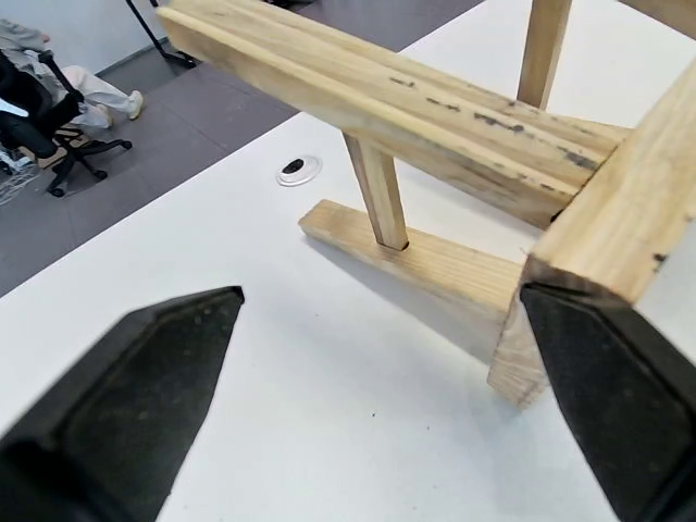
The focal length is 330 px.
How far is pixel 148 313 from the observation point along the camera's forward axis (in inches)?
2.57

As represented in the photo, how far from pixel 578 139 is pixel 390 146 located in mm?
64

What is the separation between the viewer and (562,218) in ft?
0.305

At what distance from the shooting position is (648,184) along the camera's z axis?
9.4 centimetres

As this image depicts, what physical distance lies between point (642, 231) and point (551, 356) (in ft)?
0.139

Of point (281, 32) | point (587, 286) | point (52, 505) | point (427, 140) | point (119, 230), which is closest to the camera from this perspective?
point (52, 505)

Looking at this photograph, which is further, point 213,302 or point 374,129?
point 374,129

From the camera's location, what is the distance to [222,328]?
8.9 centimetres

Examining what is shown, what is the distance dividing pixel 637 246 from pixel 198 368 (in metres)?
0.113

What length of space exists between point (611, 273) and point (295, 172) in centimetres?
34.6

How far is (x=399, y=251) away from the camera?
253mm

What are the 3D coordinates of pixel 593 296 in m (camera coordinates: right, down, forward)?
(0.057, 0.004, 0.081)

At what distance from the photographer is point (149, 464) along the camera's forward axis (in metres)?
0.061

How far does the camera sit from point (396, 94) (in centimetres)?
12.6

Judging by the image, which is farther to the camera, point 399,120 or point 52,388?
point 399,120

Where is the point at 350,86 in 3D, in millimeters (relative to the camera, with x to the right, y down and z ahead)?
(-4, -76, 131)

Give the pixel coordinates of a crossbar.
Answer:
(375, 201)

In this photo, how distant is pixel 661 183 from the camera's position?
0.307 ft
